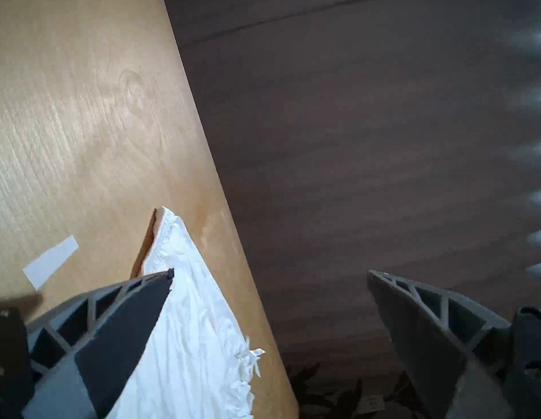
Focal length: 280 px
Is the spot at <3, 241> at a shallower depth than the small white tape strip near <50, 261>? Yes
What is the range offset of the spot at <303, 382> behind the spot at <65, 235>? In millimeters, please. Around 1142mm
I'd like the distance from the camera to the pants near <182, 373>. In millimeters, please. Around 251mm
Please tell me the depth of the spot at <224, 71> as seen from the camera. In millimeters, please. Around 880mm
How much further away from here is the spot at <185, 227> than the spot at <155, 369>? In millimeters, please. Around 93mm
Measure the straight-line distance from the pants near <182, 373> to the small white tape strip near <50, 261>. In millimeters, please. Around 165mm
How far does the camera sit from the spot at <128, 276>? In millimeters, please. Around 220mm
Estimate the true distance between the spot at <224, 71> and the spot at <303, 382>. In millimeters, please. Around 1410mm
